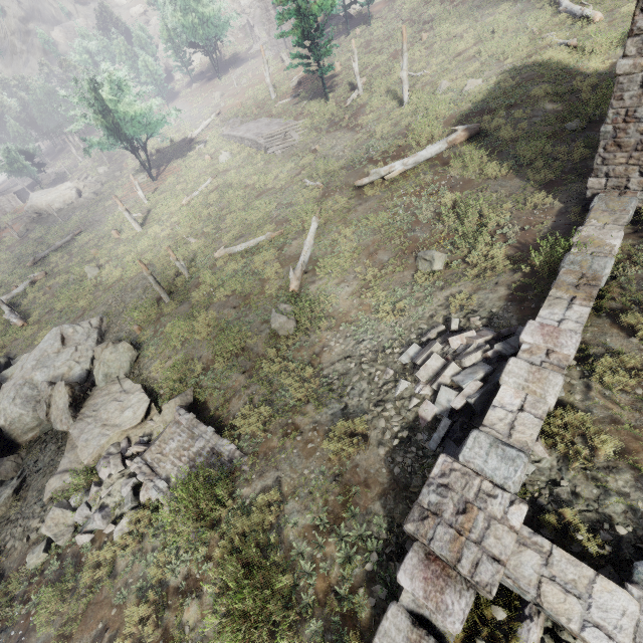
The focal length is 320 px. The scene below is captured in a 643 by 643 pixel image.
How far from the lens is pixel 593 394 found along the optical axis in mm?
5770

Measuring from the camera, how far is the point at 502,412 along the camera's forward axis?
552cm

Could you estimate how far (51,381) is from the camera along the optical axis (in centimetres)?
1343

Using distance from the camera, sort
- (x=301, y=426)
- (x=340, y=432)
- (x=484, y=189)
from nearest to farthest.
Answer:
(x=340, y=432) < (x=301, y=426) < (x=484, y=189)

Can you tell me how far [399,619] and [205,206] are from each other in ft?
80.5

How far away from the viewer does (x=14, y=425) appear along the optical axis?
41.4 ft

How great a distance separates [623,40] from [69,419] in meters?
27.3

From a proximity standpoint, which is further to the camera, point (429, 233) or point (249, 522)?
point (429, 233)

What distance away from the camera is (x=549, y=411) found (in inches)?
221

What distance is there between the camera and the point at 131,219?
2506 centimetres

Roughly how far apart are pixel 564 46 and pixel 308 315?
17.7 meters

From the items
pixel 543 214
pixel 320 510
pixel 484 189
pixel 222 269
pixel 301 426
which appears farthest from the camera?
pixel 222 269

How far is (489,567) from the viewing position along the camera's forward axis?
4219mm

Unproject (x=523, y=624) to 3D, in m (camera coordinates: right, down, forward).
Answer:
(2.60, 3.90, 4.14)

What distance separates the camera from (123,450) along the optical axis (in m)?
10.2

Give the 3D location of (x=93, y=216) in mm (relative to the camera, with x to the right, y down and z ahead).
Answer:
(-23955, -11052, 33844)

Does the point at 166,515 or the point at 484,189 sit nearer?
the point at 166,515

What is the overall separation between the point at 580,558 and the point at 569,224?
28.0 ft

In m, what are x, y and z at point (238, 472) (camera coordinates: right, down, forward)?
(-2.01, 3.66, 7.79)

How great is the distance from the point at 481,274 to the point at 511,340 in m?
2.76

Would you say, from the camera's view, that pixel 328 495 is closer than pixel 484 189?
Yes

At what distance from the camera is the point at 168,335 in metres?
13.3

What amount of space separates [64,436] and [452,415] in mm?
14046
